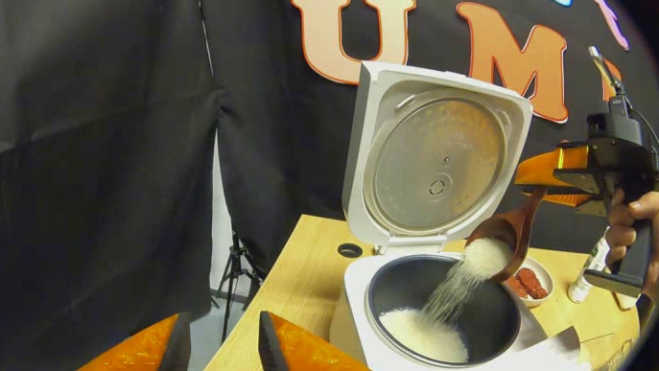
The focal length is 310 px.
quick check: pixel column 302, row 318 or pixel column 260, row 279 closer to cam?
Pixel column 302, row 318, by the look of it.
Work out whether pixel column 258, row 283 or pixel column 300, row 186 is the more distant one.
pixel column 258, row 283
Can you estimate how far pixel column 192, row 234 is from pixel column 260, row 279?
37.2 cm or so.
Is pixel column 192, row 234 out past 50 cm from the camera? Write 1 for yes and 0 for no.
1
Depth reading at pixel column 222, row 77?
Pixel column 222, row 77 sits about 83.6 cm away.
I'd like the distance from the camera to pixel column 313, row 27.
Close to 76.1 cm.
I need the actual distance from pixel column 300, row 186 to pixel column 313, row 27, not the on-screen one.
I'd say 55.5 cm.
